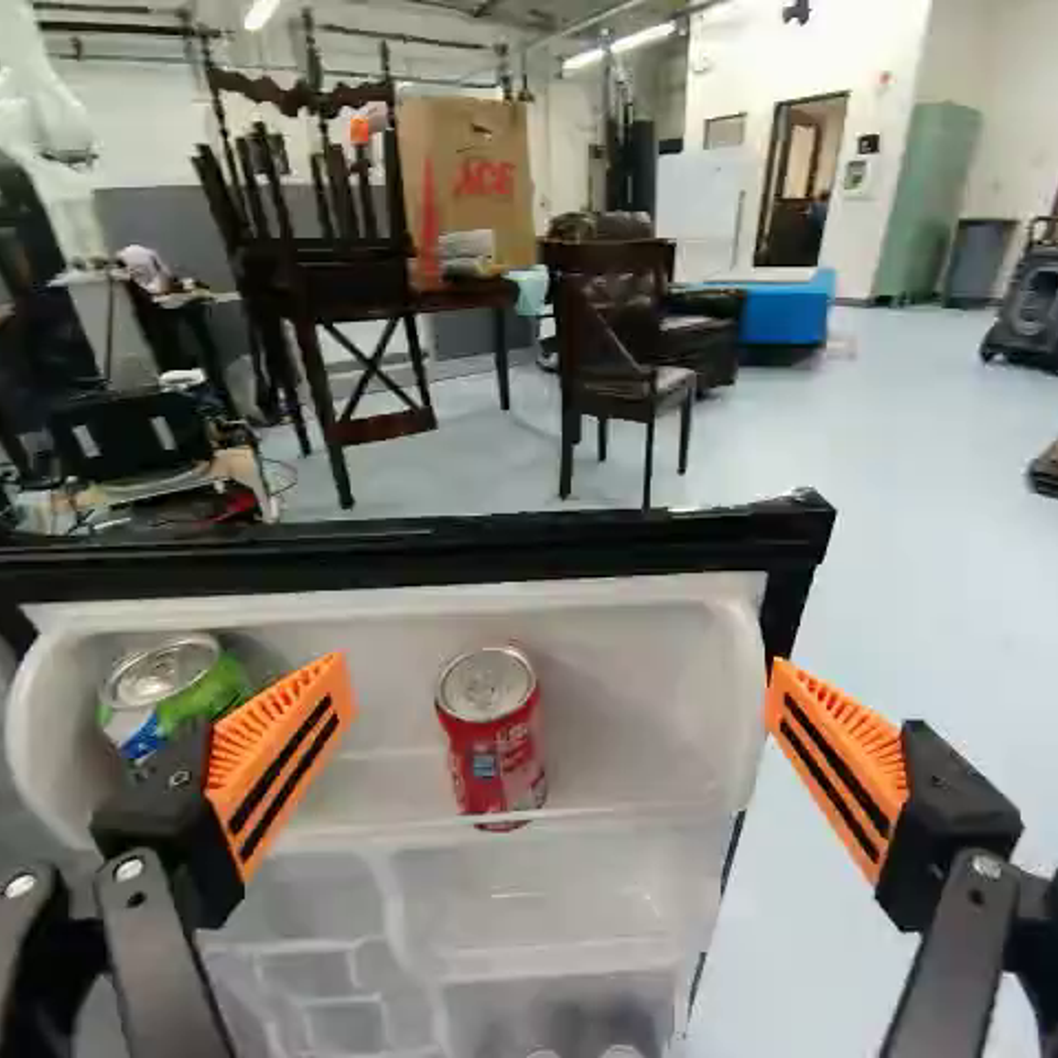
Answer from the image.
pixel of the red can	(494, 739)
